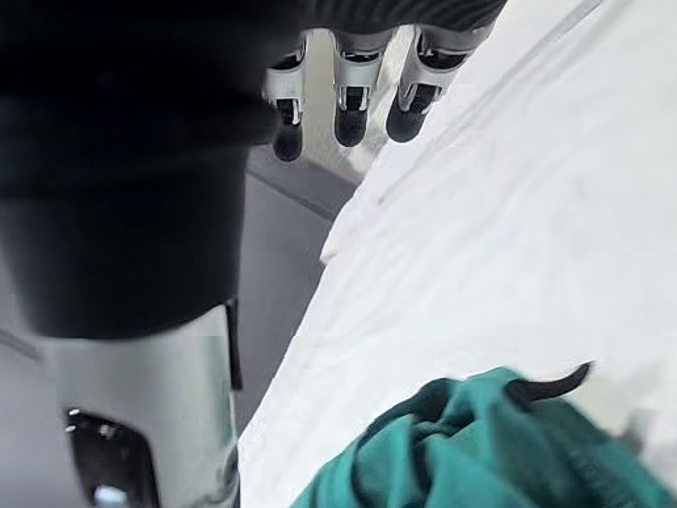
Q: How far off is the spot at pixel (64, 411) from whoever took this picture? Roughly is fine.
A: 5cm
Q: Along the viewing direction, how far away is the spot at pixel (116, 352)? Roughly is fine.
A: 5cm
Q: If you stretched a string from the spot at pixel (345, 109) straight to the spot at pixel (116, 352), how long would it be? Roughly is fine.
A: 15cm
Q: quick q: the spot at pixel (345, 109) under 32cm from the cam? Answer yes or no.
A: Yes
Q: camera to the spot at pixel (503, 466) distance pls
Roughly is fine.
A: 15cm
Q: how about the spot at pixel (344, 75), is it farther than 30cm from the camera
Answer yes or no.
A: No
